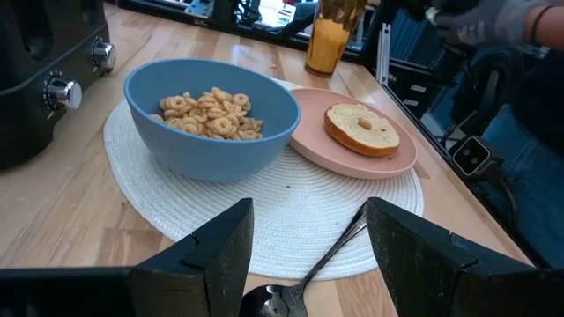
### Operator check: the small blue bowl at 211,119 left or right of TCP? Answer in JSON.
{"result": "left"}

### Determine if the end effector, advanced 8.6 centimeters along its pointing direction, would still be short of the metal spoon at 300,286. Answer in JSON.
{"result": false}

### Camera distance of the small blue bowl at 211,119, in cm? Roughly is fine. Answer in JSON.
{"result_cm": 28}

